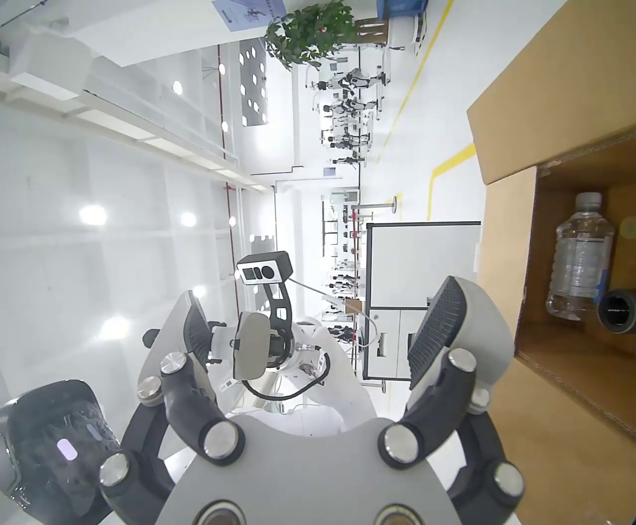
### In this picture, how far from the camera is the spot at x=59, y=204? (in m)
3.23

### Of the spot at x=136, y=188 and the spot at x=510, y=95, which lies nearer to the camera?
spot at x=510, y=95

### What's nearer the camera in this picture, the spot at x=59, y=209 or the spot at x=304, y=366?
spot at x=304, y=366

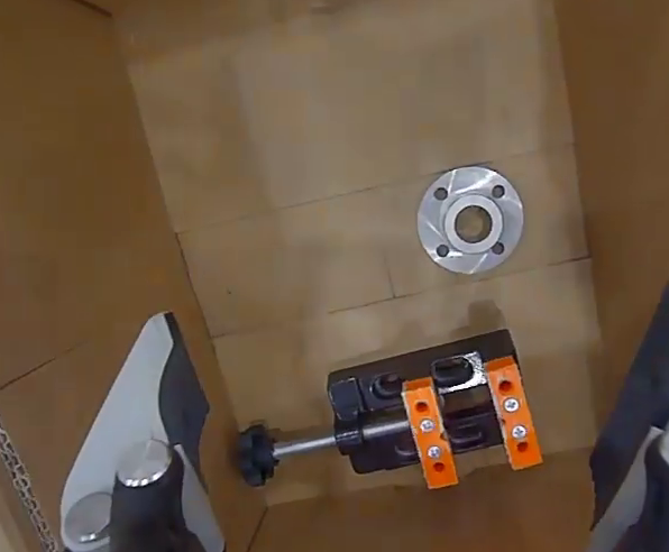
### In this picture, how far from the camera is the vise at pixel x=429, y=421? (in m)
0.27

### Of the spot at x=494, y=431 and the spot at x=665, y=35, which lies nearer to the camera?
spot at x=665, y=35

### What's nearer the camera in this picture, the spot at x=503, y=343 or the spot at x=630, y=239?
spot at x=630, y=239

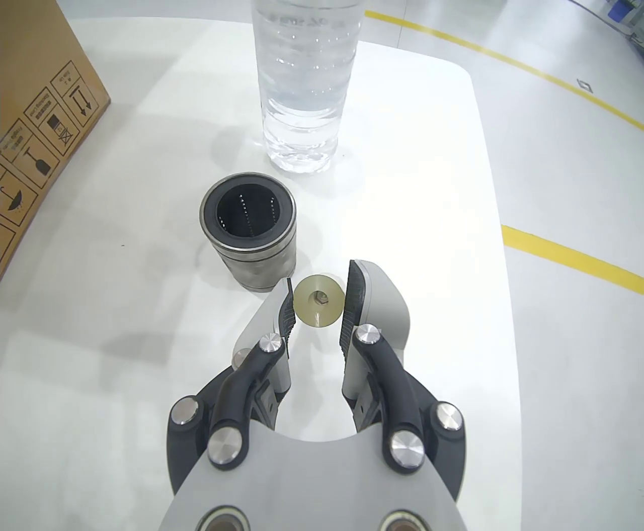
### In this picture, how far from the camera is the spot at x=528, y=308? (in m)
0.87

